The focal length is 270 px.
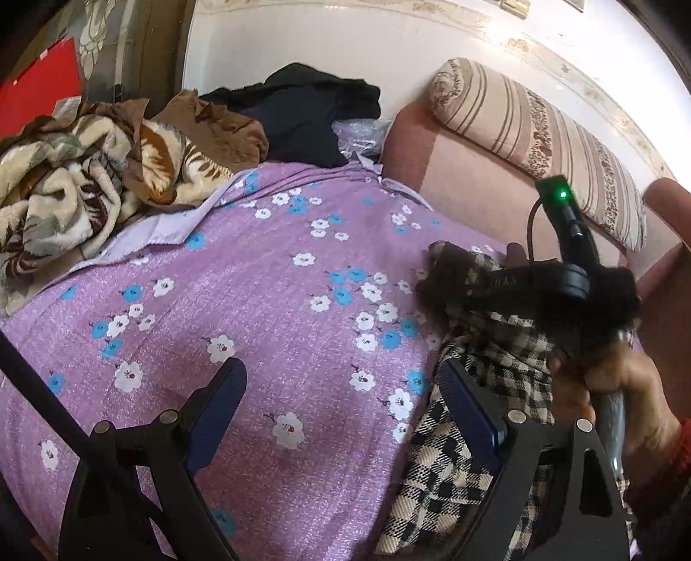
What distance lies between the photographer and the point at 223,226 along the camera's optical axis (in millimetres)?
286

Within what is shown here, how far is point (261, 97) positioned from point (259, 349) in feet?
1.913

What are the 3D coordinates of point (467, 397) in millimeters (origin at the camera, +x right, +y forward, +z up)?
(41, 77, -36)

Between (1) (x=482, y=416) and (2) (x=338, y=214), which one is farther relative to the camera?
(2) (x=338, y=214)

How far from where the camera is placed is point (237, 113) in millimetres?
352

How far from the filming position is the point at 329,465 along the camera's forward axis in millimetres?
147

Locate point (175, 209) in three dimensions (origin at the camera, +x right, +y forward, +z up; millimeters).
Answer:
(-209, 274, 99)

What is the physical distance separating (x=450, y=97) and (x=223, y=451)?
616mm

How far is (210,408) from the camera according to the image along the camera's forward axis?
7.1 cm

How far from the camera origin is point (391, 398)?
0.642 feet

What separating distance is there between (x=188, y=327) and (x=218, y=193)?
0.176 meters

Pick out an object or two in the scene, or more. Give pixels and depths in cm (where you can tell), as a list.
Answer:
- crumpled brown-and-cream blanket [87,181]
- striped bolster [540,138]: 39.0 cm
- black-and-cream checked coat [449,471]: 15.0 cm
- purple flowered bedsheet [277,311]: 22.9 cm

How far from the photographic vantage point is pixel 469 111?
401mm

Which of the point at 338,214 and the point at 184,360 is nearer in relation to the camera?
the point at 184,360

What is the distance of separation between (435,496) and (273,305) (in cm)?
20.7

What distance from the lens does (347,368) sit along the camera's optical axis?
207 millimetres

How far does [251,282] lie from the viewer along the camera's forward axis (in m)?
0.245
